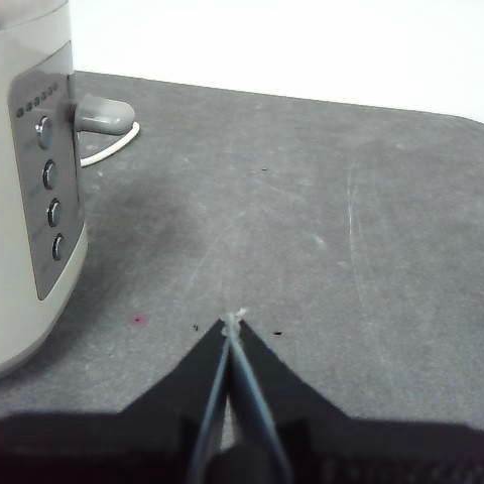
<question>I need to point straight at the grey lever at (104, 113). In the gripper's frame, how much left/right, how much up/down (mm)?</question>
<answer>70 to the left; 48 up</answer>
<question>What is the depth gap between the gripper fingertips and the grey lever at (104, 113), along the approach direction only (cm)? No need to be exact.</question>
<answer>13</answer>
